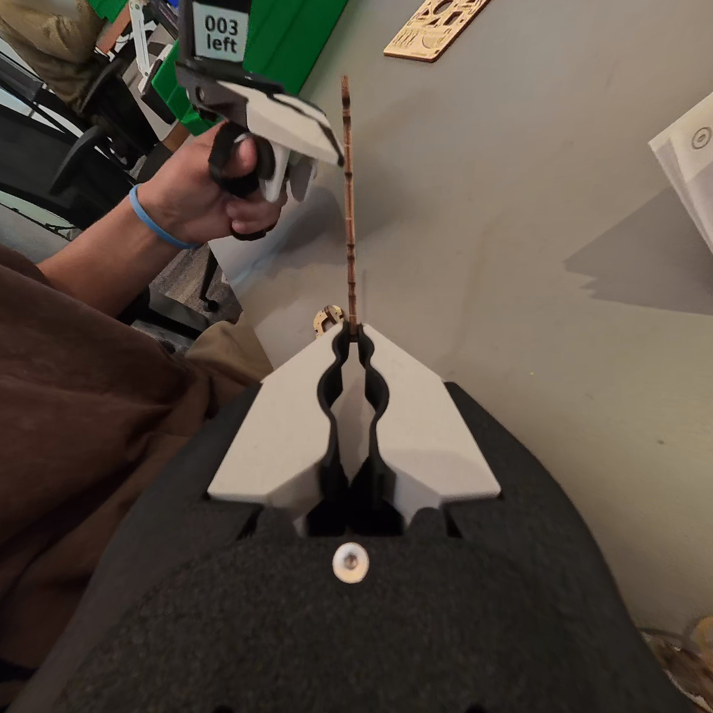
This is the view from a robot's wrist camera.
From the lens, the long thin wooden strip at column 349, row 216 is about 148mm away.
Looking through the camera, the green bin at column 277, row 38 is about 373mm away.
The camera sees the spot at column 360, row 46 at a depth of 378mm.
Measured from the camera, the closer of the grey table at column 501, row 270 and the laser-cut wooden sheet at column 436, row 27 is the grey table.
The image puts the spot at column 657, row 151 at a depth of 114mm.
